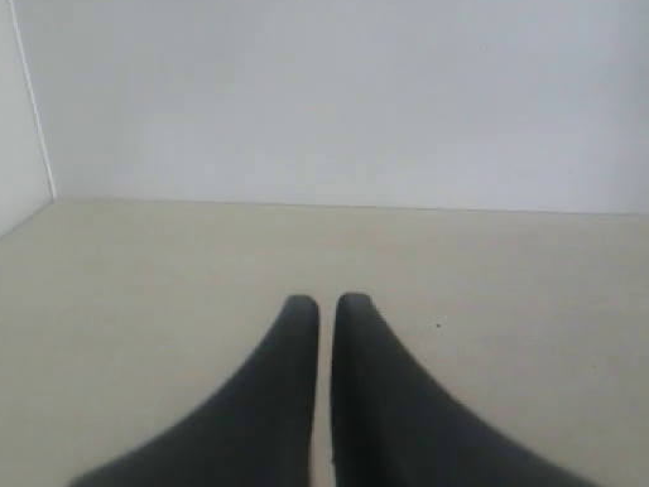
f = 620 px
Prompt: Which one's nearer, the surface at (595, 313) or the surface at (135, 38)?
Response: The surface at (595, 313).

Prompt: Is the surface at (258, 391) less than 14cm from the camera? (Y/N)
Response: Y.

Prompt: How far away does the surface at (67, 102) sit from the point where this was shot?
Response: ~66.9cm.

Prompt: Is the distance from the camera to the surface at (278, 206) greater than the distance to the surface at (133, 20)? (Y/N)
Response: Y.

